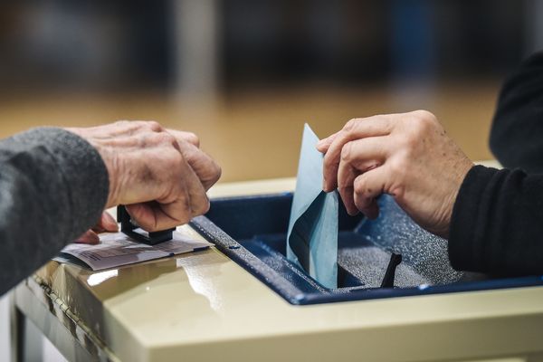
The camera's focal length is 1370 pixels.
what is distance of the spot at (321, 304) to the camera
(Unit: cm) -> 97.8
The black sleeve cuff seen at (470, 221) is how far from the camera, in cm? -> 104.4
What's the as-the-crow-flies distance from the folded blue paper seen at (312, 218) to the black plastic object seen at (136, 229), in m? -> 0.153
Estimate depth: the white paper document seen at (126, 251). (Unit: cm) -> 111.9
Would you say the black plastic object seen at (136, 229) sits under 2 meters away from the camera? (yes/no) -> yes
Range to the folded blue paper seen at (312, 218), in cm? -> 117.8
